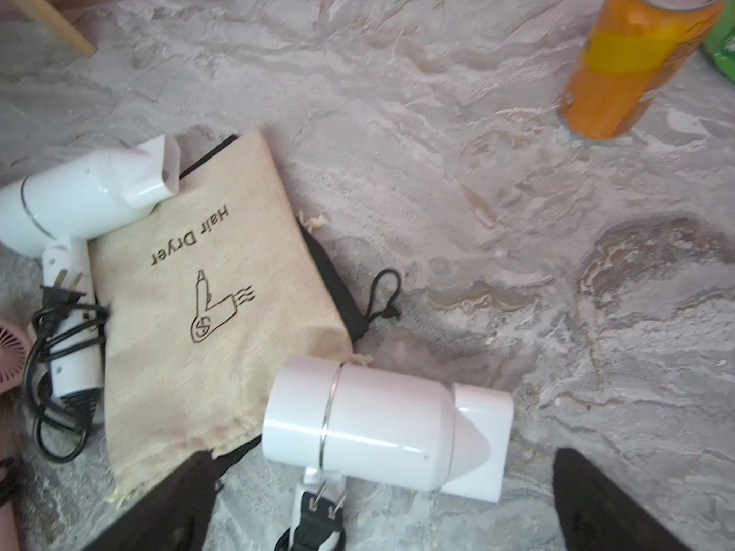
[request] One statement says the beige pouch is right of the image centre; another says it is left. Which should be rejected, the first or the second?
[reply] the first
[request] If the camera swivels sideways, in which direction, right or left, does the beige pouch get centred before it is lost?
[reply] left
